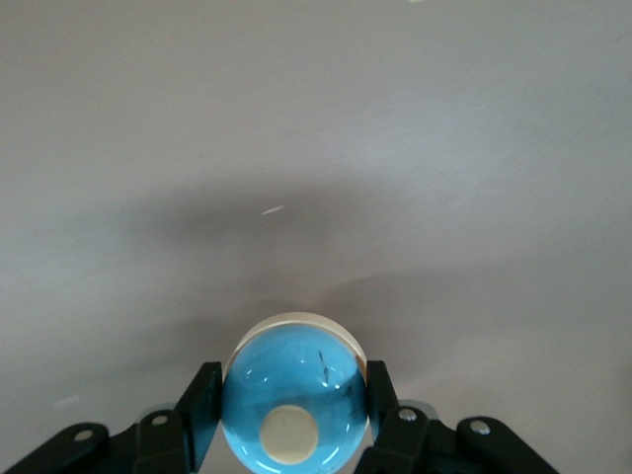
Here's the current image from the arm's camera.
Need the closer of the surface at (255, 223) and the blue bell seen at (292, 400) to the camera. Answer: blue bell seen at (292, 400)
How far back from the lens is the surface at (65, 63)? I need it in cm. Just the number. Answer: 19.9
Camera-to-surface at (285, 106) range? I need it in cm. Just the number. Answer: 19.6
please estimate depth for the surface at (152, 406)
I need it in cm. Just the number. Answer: 22.1
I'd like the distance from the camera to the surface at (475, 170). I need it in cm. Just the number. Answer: 19.4
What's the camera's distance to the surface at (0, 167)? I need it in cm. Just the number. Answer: 20.8
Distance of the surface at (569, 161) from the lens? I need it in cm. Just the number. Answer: 19.1
